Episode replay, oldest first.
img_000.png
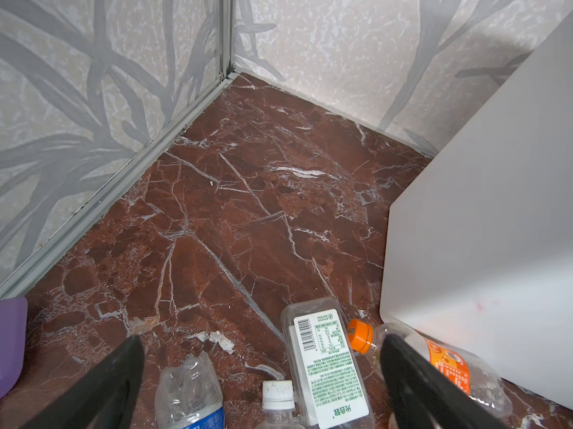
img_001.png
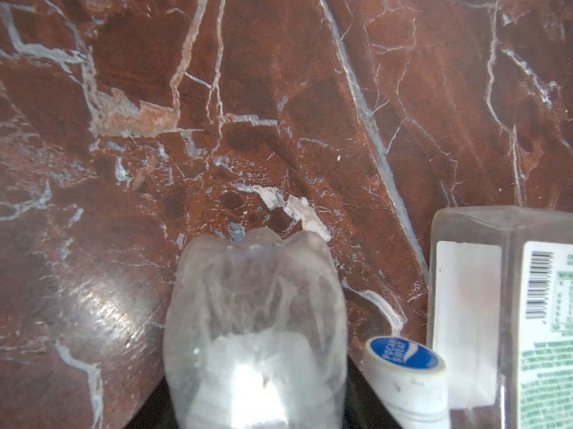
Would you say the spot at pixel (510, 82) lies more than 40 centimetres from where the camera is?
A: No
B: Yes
A
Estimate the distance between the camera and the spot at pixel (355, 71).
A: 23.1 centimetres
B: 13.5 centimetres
B
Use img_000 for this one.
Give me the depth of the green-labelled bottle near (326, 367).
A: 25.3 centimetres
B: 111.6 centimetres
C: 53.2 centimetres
A
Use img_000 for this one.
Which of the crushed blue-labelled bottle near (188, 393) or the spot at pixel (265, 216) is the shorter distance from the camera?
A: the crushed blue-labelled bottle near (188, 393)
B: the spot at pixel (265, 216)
A
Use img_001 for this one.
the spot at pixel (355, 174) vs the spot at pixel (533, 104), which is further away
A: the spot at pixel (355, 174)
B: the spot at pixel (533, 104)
B
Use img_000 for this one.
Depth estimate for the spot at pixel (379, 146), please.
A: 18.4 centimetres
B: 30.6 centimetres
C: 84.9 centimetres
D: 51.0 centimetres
D
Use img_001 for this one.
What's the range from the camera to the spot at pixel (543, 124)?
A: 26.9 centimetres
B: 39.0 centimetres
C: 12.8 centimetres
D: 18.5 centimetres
D
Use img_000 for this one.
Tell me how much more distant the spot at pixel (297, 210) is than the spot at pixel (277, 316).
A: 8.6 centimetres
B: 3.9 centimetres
A
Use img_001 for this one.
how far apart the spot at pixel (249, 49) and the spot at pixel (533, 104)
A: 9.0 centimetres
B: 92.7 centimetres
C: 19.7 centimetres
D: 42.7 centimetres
C
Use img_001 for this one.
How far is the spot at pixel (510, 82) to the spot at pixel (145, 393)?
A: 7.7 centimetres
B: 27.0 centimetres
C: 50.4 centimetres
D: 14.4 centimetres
B
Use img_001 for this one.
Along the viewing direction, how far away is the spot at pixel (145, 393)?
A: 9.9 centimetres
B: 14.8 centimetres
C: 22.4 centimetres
A
